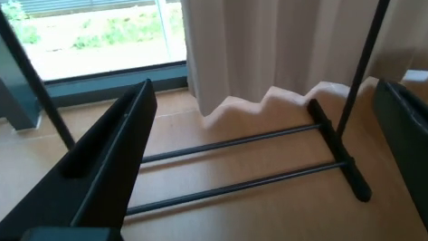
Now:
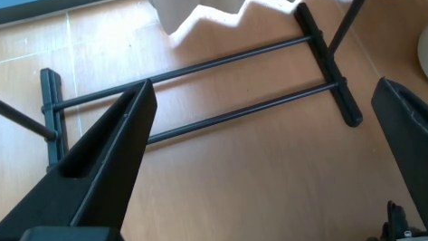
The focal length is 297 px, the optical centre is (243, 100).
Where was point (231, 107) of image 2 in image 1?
[252, 178]
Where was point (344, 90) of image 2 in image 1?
[353, 168]
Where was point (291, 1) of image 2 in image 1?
[303, 95]
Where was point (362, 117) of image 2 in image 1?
[371, 192]
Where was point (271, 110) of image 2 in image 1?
[287, 182]
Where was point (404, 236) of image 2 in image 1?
out of view
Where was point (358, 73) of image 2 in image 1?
[365, 156]
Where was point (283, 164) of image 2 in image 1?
[298, 231]
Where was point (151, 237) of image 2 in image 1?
out of view
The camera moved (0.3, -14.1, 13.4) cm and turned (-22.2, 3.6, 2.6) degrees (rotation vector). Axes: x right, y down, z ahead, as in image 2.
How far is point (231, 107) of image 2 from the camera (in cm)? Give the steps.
Match in image 1: (252, 178)
Lens distortion: small
Corrected for the turn = (252, 178) rotated by (22.2, -3.6, -2.6) degrees = (234, 61)
Shift in y = 61 − 107 = -46 px
Pixels from centre = 61 − 100 = -39 px
Depth = (focal length × move down − pixels from centre × move ahead) / shift = (297 × (-14.1) − (-39) × 13.4) / (-46) = (-4187.7 − (-522.6)) / (-46) = -3665.1 / (-46) = 79.7 cm
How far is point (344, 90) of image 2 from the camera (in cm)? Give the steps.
Match in image 1: (353, 168)
Lens distortion: small
Corrected for the turn = (353, 168) rotated by (22.2, -3.6, -2.6) degrees = (331, 47)
Shift in y = 47 − 90 = -43 px
Pixels from centre = 47 − 100 = -53 px
Depth = (focal length × move down − pixels from centre × move ahead) / shift = (297 × (-14.1) − (-53) × 13.4) / (-43) = (-4187.7 − (-710.2)) / (-43) = -3477.5 / (-43) = 80.9 cm
